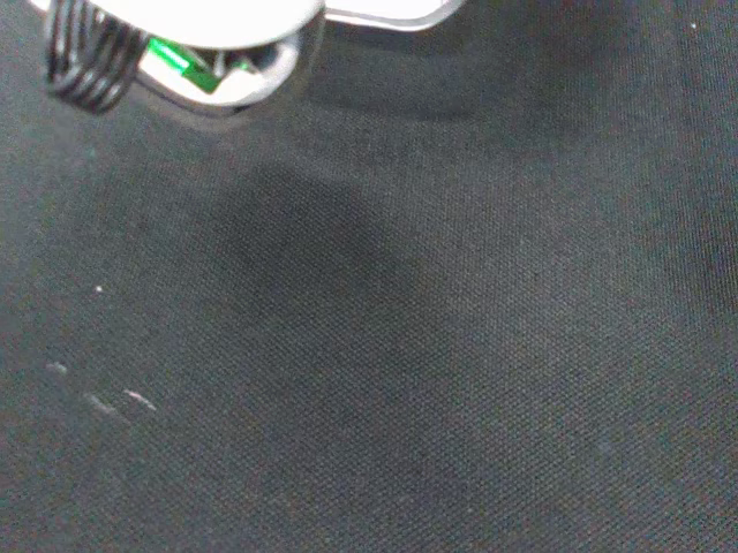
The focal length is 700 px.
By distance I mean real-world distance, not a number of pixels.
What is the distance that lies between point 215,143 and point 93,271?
34 millimetres

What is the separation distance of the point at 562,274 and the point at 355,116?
0.170ft

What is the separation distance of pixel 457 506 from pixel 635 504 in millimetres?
29

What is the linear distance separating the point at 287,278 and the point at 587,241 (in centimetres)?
5.7

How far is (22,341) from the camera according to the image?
120 millimetres

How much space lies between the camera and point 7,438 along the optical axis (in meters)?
0.113

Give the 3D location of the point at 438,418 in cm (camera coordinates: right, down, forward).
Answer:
(1.1, 2.4, 11.9)

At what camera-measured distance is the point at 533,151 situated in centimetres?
14.3

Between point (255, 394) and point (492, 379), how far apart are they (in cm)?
4.1

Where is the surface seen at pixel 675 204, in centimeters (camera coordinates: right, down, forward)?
(6.0, -1.4, 14.0)

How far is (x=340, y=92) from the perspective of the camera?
0.146 meters

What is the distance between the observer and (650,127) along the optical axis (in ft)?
0.484

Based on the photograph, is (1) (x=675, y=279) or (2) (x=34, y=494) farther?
(1) (x=675, y=279)

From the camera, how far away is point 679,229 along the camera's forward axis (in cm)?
13.8

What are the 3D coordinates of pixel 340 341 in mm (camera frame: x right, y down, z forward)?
(-6, 11, 123)

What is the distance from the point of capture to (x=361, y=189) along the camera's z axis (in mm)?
136

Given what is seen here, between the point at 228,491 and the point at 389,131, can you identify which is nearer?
the point at 228,491

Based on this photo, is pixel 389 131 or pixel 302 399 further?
pixel 389 131

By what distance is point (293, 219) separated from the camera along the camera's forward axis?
5.22 inches

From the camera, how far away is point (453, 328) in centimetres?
12.6

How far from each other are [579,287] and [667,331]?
17mm
